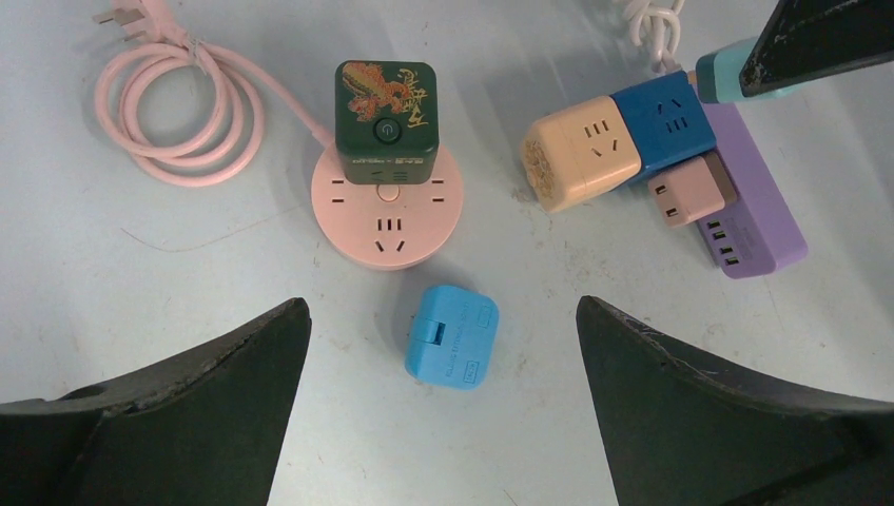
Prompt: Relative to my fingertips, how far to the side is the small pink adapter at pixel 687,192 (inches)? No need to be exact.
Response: right: 7in

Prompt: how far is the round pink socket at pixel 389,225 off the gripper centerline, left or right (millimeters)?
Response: left: 37mm

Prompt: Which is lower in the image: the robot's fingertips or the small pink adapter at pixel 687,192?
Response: the robot's fingertips

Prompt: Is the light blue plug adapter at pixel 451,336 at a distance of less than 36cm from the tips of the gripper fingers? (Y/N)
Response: Y

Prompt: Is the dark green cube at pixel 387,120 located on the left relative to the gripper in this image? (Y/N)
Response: Y

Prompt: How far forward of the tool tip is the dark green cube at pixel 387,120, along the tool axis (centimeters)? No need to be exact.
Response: 13cm

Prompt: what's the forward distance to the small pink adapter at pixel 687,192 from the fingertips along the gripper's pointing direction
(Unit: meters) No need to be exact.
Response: 0.15m

